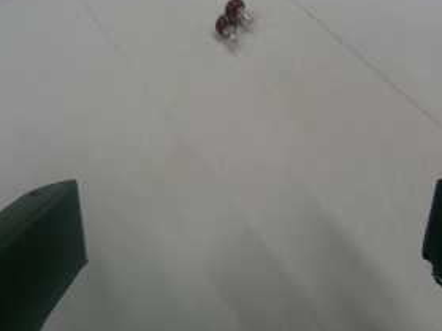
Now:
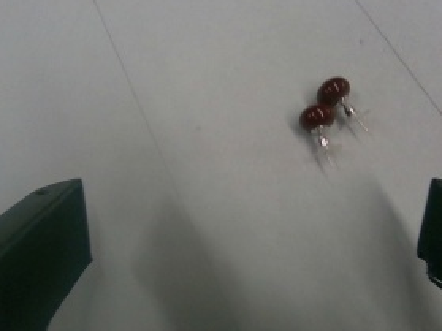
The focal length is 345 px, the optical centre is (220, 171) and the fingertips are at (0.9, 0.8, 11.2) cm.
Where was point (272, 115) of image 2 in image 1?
[199, 32]
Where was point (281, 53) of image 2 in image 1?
out of view
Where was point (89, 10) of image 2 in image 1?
out of view
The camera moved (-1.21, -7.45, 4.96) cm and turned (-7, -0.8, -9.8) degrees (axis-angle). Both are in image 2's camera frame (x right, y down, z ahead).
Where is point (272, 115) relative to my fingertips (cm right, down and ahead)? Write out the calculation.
Match in image 1: (199, 32)
Lens distortion: small
Without the rotation = (199, 32) rotated by (7, 0.8, 9.8) degrees = (232, -21)
Disparity in y = -21 − 115 = -136 px
Pixels from centre = -21 − 171 = -192 px
Depth = (focal length × move down − pixels from centre × move ahead) / disparity = (345 × (-7.45) − (-192) × 4.96) / (-136) = (-2570.25 − (-952.32)) / (-136) = -1617.93 / (-136) = 11.9 cm
Right of the camera = (x − centre x) × depth / focal length = (272 − 220) × 11.9 / 345 = 1.8 cm
Down from the camera = (y − centre y) × depth / focal length = (115 − 171) × 11.9 / 345 = -1.9 cm
Offset = (right, down, depth) − fingertips = (1.8, -1.9, 11.9) − (0.9, 0.8, 11.2) = (0.9, -2.7, 0.7) cm
Between the fingers? no
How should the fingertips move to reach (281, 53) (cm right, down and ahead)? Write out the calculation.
Match in image 1: out of view, so can't triangulate
Estimated depth ≈ 12.5 cm
Right of the camera = (x − centre x) × depth / focal length = (281 − 220) × 12.5 / 345 = 2.2 cm
Down from the camera = (y − centre y) × depth / focal length = (53 − 171) × 12.5 / 345 = -4.3 cm
Offset = (right, down, depth) − fingertips = (2.2, -4.3, 12.5) − (0.9, 0.8, 11.2) = (1.3, -5.1, 1.3) cm
Between the fingers? no
